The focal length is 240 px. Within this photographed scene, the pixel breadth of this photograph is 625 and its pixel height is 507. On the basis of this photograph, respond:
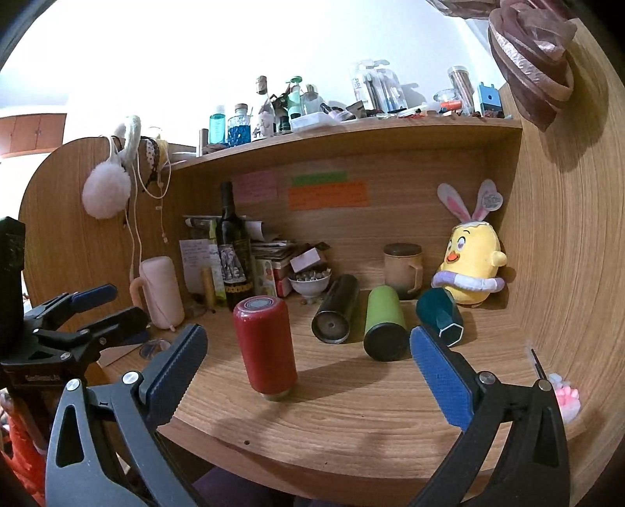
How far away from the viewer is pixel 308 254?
575 mm

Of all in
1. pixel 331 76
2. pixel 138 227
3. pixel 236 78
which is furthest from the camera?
pixel 236 78

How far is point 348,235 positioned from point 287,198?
18.9cm

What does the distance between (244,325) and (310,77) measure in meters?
0.658

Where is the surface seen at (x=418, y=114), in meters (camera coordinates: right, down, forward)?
(0.172, -0.225, 0.316)

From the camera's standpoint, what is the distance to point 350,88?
0.528 m

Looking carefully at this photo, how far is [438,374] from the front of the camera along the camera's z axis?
0.078 meters

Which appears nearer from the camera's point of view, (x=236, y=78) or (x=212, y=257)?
(x=212, y=257)

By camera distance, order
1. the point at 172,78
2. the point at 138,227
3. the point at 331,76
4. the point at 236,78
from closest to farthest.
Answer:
the point at 138,227
the point at 331,76
the point at 236,78
the point at 172,78

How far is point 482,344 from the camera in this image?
11.85 inches

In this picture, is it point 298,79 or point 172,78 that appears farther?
point 172,78

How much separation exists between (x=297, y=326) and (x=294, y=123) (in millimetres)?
369

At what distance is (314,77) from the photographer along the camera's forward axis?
1.793 feet

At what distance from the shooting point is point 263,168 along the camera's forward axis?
0.634 meters

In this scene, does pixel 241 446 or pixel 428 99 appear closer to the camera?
pixel 241 446

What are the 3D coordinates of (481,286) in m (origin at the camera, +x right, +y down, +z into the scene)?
(0.307, 0.058, 0.359)

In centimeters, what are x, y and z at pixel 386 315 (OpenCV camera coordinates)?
(10.7, 8.9, 32.9)

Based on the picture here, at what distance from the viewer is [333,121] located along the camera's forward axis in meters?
0.354

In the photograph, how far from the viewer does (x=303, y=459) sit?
16.9 centimetres

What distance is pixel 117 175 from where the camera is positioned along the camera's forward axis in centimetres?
32.8

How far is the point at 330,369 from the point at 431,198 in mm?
451

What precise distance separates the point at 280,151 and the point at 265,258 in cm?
24.7

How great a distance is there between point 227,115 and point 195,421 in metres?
0.787
